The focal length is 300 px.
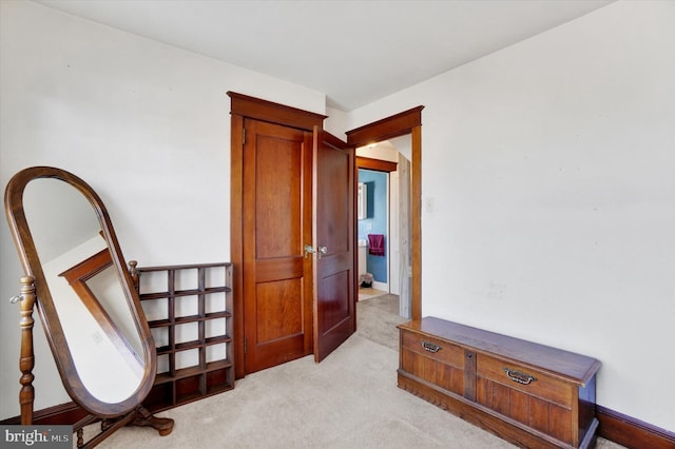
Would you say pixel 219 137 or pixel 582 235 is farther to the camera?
pixel 219 137

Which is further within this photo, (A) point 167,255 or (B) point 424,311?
(B) point 424,311

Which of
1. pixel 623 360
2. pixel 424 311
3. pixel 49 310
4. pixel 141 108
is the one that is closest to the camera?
pixel 49 310

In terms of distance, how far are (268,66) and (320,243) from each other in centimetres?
152

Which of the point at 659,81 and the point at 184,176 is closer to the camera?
the point at 659,81

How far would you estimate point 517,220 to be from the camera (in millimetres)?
2070

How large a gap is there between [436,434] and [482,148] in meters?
1.95

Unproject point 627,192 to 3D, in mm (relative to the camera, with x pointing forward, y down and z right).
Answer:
(1661, -180, 1623)

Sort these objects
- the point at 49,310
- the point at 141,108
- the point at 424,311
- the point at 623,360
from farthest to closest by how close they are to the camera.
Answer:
the point at 424,311 > the point at 141,108 > the point at 623,360 > the point at 49,310

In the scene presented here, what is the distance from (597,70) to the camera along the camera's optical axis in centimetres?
176

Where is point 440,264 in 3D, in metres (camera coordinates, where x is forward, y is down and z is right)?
(2.51, 0.33, 0.87)

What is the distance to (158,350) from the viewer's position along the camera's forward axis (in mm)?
2010

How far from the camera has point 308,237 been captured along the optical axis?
9.02 feet

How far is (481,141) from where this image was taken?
2.26 meters

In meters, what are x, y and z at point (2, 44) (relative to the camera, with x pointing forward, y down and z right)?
(1.64, -0.99, -1.85)

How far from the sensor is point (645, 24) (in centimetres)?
161

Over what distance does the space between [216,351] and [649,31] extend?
3.38 m

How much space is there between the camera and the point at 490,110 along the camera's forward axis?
2.21 m

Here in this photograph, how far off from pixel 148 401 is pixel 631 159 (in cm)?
331

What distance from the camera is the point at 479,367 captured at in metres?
1.81

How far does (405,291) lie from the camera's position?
12.8 feet

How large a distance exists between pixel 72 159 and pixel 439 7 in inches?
93.5

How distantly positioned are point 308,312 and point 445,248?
1.36 metres
